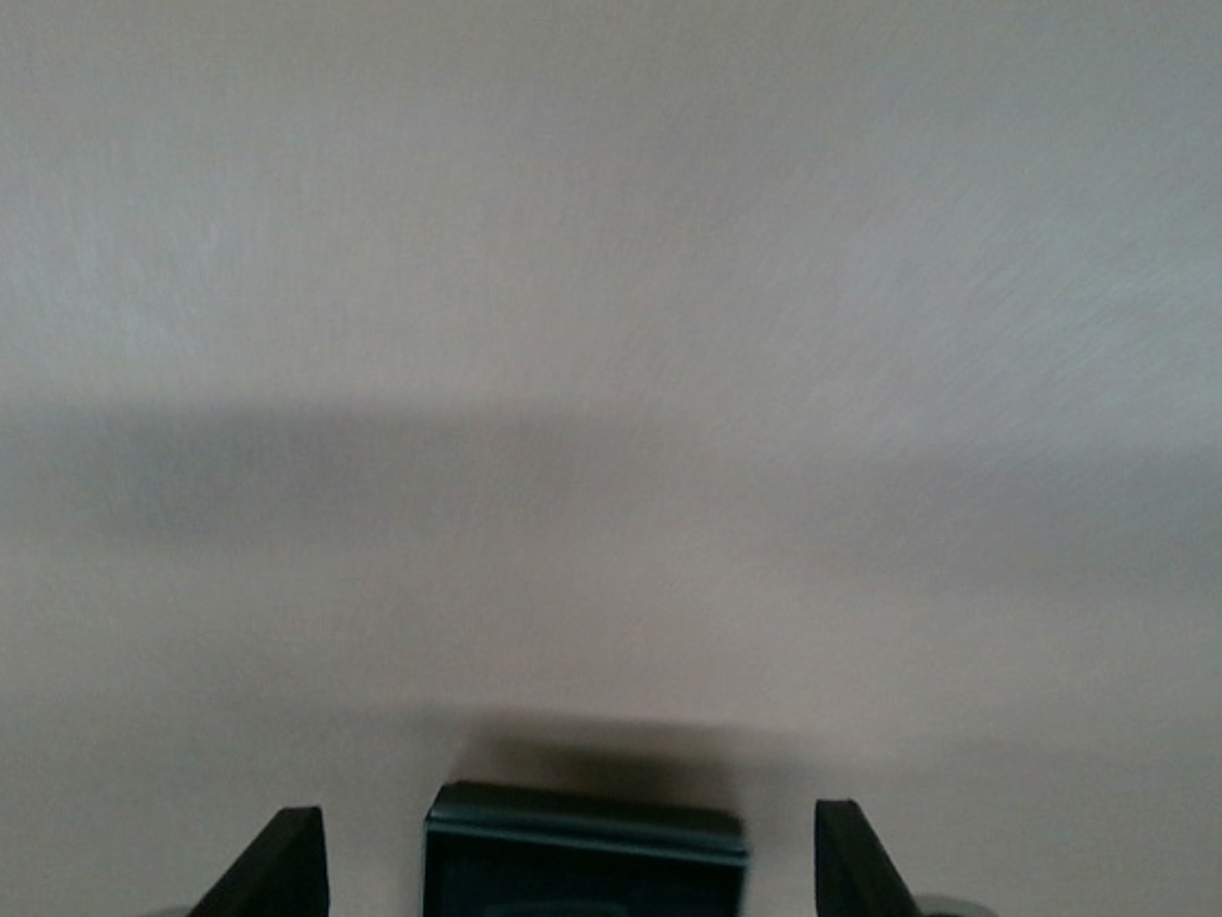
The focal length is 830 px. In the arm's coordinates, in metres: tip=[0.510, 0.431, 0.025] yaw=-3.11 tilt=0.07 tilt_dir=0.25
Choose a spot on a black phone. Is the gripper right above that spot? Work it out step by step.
Black phone: pixel (585, 911)
Spot straight below the gripper: (586, 759)
Error right in the image ≈ 0.000 m
Error up in the image ≈ -0.029 m
Image right, in the arm's axes = (cos(yaw), sin(yaw)) = (cos(-3.11), sin(-3.11)) = (-1.000, -0.032)
Image up, in the arm's axes = (-sin(yaw), cos(yaw)) = (0.032, -1.000)
Move = error right × image right + error up × image up = 0.000 × (-1.000, -0.032) + (-0.029) × (0.032, -1.000) = (-0.001, 0.029) m
New position = tip + move = (0.510, 0.431) + (-0.001, 0.029) = (0.509, 0.460) m
Distance to move = √((-0.001)² + 0.029²) = 0.029 m
Lined up (within 0.02 m)? 0.029 ≥ 0.02, so no
